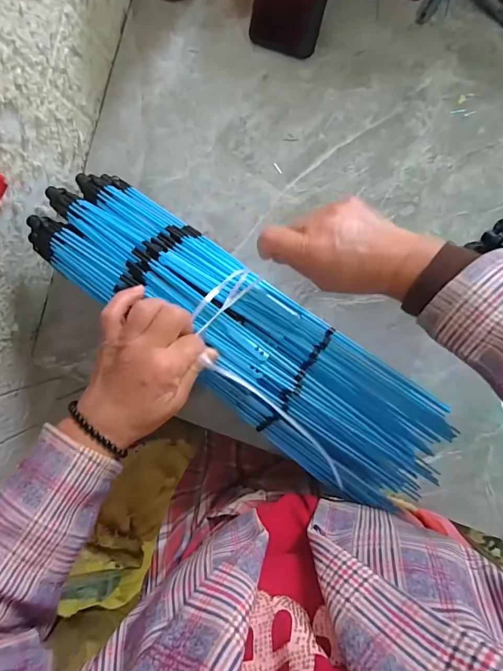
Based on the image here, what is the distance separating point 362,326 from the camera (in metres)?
0.485

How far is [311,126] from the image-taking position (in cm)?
46.9

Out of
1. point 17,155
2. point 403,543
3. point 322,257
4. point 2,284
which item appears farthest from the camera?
point 2,284

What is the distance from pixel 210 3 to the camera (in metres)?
0.466

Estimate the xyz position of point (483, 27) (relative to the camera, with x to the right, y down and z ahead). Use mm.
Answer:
(259, -344, 450)

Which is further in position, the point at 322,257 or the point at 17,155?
the point at 17,155

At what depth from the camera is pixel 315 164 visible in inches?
18.60

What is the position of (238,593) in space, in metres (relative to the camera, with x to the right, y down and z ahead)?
(-0.008, 0.152, 0.234)

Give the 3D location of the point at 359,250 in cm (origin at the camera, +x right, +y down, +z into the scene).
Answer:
(8.6, -6.8, 31.9)

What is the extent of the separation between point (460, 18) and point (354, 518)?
0.540 metres

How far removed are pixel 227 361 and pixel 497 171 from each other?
0.374m

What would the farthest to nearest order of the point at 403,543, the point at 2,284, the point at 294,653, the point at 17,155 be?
the point at 2,284, the point at 17,155, the point at 403,543, the point at 294,653

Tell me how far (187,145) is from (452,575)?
48.8 centimetres

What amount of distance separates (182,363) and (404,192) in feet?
1.089

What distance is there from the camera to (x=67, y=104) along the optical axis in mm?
436

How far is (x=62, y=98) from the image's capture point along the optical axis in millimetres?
427

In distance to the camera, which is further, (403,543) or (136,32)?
(136,32)

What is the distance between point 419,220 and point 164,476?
794 millimetres

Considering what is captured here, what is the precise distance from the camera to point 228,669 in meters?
0.195

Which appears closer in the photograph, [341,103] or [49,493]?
[49,493]

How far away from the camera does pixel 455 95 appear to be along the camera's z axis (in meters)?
0.453

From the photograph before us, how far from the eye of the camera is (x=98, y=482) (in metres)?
0.306

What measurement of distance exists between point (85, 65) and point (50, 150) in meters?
0.105
